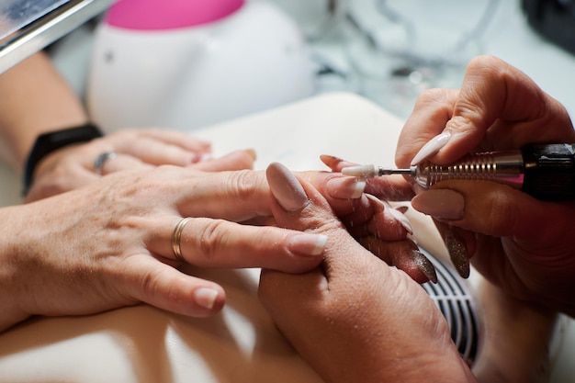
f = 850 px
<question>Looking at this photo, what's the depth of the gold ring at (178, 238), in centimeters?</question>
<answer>About 34.4cm.</answer>
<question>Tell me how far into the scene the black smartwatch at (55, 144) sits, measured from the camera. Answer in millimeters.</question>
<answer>About 586mm.</answer>
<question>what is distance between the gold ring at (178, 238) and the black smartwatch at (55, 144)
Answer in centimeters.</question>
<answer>About 27.3cm.</answer>
